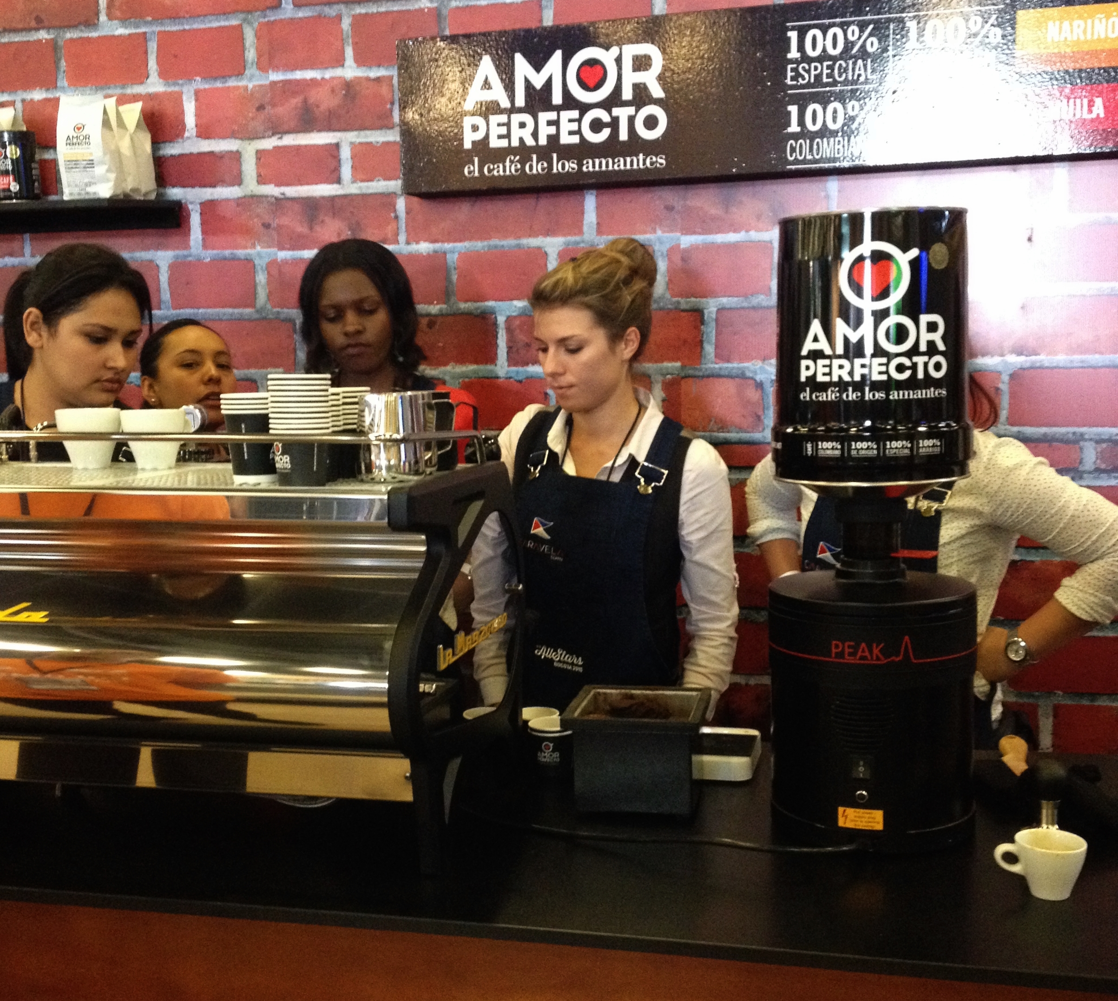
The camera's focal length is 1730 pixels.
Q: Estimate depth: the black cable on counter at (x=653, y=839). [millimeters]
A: ~1955 millimeters.
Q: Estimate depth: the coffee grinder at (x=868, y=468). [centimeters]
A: ~183.1 centimeters.
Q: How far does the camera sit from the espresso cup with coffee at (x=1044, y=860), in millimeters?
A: ~1793 millimeters.
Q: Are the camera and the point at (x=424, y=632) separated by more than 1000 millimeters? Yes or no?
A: Yes.
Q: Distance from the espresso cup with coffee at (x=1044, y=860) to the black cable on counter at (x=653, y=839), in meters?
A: ~0.428 meters.
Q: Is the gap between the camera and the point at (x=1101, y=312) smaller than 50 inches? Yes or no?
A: No.
